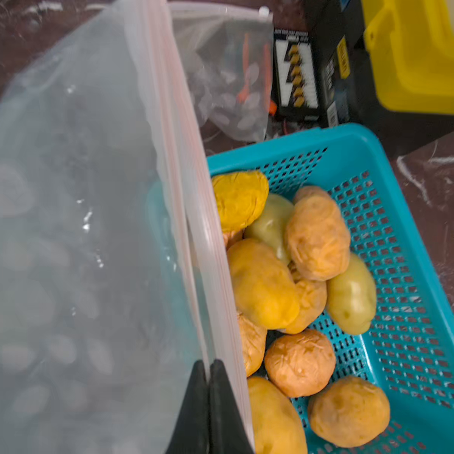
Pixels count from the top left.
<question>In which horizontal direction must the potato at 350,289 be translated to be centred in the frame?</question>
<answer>Left</answer>
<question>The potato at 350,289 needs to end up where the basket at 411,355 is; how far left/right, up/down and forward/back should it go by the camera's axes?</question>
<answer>72 millimeters to the right / 72 millimeters down / 4 millimeters forward</answer>
